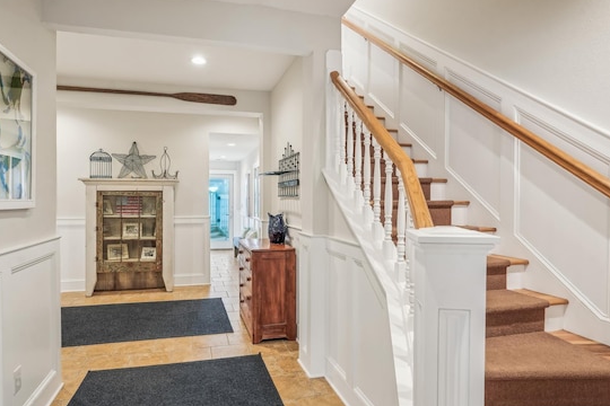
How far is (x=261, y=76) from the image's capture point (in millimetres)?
3736

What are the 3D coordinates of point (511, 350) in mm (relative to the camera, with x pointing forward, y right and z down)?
(1730, 979, 705)

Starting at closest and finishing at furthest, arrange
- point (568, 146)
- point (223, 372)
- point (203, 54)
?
point (568, 146) → point (223, 372) → point (203, 54)

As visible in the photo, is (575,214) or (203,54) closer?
(575,214)

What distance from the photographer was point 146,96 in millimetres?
3956

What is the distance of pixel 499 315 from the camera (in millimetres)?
1872

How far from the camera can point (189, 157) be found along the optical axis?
4.95 meters

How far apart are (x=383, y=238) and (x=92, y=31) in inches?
86.5

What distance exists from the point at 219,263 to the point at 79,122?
3691 mm

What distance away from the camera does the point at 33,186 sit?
1.85 m

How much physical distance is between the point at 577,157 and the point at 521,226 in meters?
0.49

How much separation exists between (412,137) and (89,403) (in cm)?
313

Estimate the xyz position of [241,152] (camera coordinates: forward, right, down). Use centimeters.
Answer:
(842, -157, -122)

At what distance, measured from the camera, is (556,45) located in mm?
2105

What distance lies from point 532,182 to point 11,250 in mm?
2863

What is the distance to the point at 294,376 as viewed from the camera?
2528 millimetres

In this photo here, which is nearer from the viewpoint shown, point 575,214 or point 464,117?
point 575,214

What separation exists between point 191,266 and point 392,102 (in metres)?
3.46

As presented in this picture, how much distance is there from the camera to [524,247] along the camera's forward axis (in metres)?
2.23

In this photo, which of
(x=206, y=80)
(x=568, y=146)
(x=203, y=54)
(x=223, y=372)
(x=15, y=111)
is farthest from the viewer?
(x=206, y=80)

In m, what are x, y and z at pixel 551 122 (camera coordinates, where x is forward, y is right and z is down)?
(2.10, 1.40, -0.46)

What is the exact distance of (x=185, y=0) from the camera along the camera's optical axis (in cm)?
230
